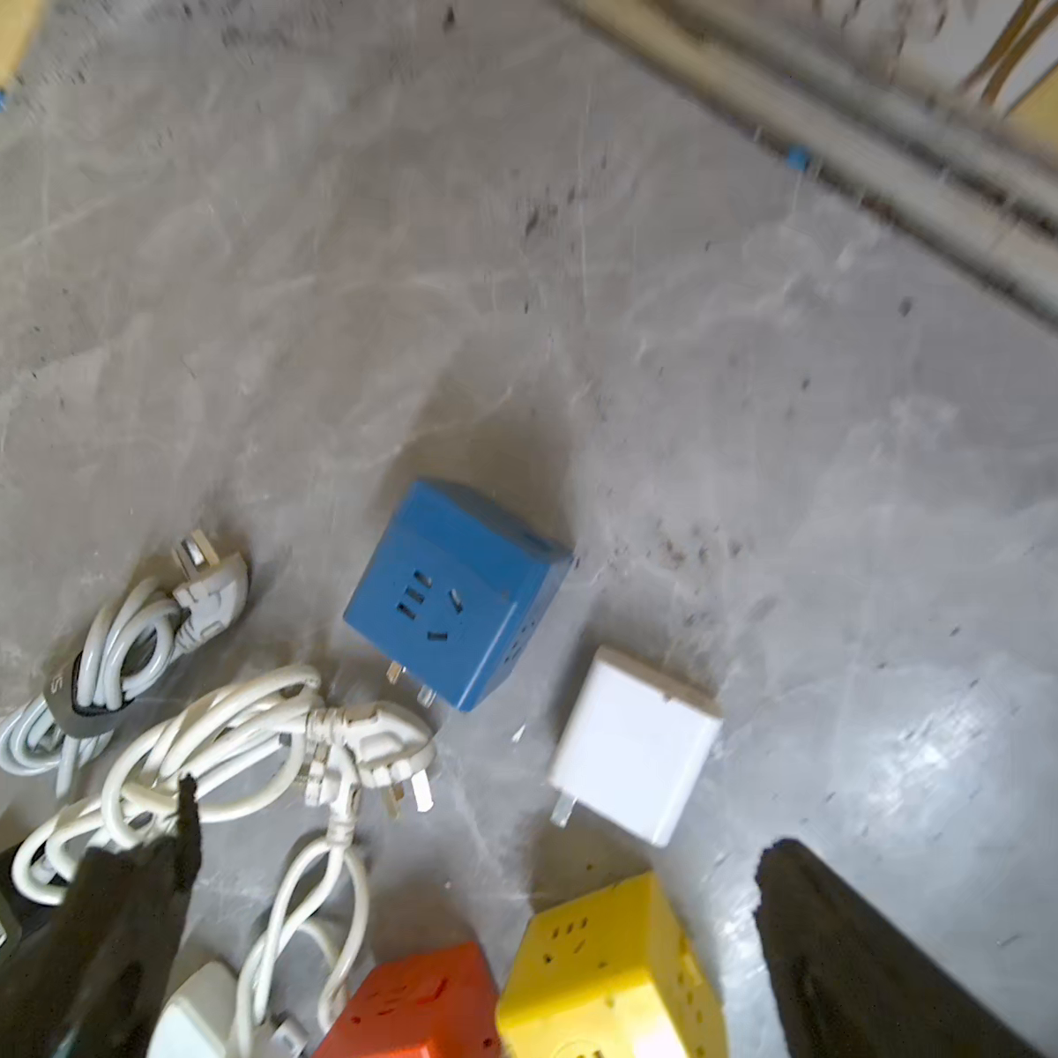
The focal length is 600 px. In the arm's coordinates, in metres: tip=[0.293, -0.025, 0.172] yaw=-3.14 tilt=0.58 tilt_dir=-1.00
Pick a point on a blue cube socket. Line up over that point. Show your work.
Blue cube socket: pixel (459, 582)
Going straight down, the gripper lands at: (584, 684)
Offset right in the picture ≈ -0.039 m
Offset up in the picture ≈ 0.037 m
Picture right, in the arm's axes = (cos(yaw), sin(yaw)) = (cos(-3.14), sin(-3.14)) = (-1.000, -0.002)
Picture up, in the arm's axes = (-sin(yaw), cos(yaw)) = (0.002, -1.000)
Move = offset right · picture right + offset up · picture up = -0.039 · (-1.000, -0.002) + 0.037 · (0.002, -1.000) = (0.039, -0.037) m
Target = tip + move = (0.293, -0.025) + (0.039, -0.037) = (0.332, -0.062) m
Length of the move = √(0.039² + (-0.037)²) = 0.054 m
Lined up before moving (within 0.02 m)? 0.054 ≥ 0.02, so no
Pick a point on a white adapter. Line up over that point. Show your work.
White adapter: pixel (642, 729)
Going straight down, the gripper lands at: (584, 684)
Offset right in the picture ≈ 0.020 m
Offset up in the picture ≈ -0.013 m
Picture right, in the arm's axes = (cos(yaw), sin(yaw)) = (cos(-3.14), sin(-3.14)) = (-1.000, -0.002)
Picture up, in the arm's axes = (-sin(yaw), cos(yaw)) = (0.002, -1.000)
Move = offset right · picture right + offset up · picture up = 0.020 · (-1.000, -0.002) + (-0.013) · (0.002, -1.000) = (-0.020, 0.013) m
Target = tip + move = (0.293, -0.025) + (-0.020, 0.013) = (0.273, -0.012) m
Length of the move = √((-0.020)² + 0.013²) = 0.024 m
Lined up before moving (within 0.02 m)? 0.024 ≥ 0.02, so no
